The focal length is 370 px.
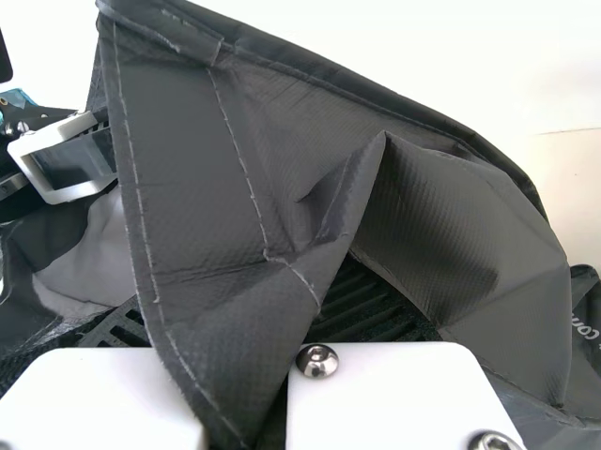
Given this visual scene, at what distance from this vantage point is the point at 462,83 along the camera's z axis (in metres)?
0.37

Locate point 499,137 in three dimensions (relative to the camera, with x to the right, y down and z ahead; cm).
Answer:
(22.6, -10.0, 41.8)

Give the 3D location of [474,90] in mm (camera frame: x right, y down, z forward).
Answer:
(174, -134, 367)

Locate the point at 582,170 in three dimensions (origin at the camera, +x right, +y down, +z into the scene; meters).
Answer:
(0.262, -0.051, 0.340)

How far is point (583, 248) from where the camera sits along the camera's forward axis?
31.6 cm

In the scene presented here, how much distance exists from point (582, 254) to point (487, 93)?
6.81 inches

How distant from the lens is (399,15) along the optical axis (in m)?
0.34

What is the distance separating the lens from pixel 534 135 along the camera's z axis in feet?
1.27

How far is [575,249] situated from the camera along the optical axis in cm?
32.1

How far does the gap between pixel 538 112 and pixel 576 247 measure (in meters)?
0.14

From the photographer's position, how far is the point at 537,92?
339 mm

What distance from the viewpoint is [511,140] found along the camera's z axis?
0.41 metres

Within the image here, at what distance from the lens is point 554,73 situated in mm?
323

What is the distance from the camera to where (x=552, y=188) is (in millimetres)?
355
